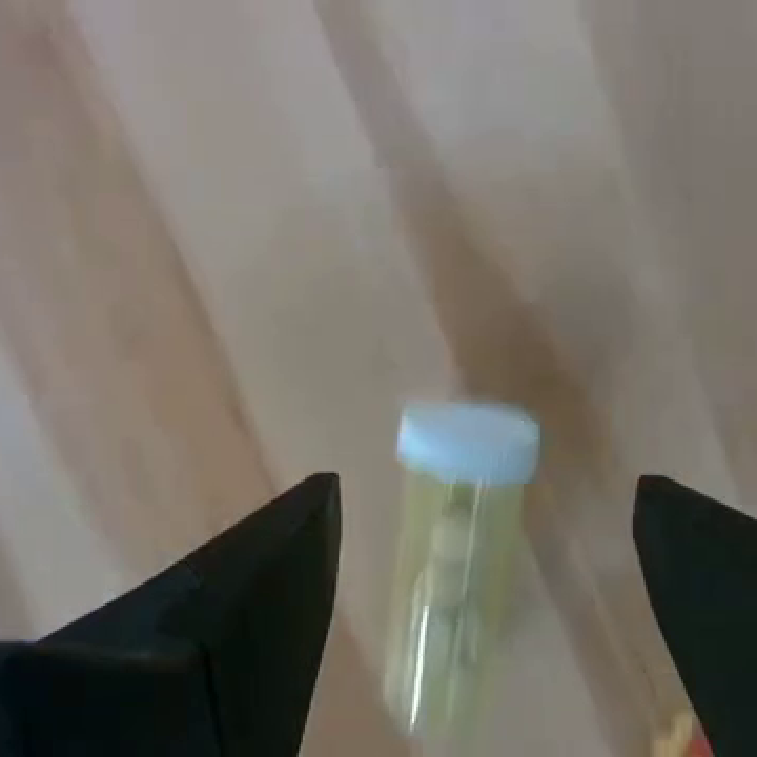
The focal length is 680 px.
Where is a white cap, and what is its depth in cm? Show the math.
Pixel: (469, 442)
Edges: (398, 438), (536, 447)
Size in pixels = √((536 − 398)² + (447 − 438)²) = 138 px
Actual size ≈ 2.8 cm
Distance = focal length × actual size / size in pixels = 680 × 2.8 / 138 = 13.8 cm
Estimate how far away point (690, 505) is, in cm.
9.2
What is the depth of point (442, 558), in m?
0.147
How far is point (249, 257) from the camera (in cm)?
13.7
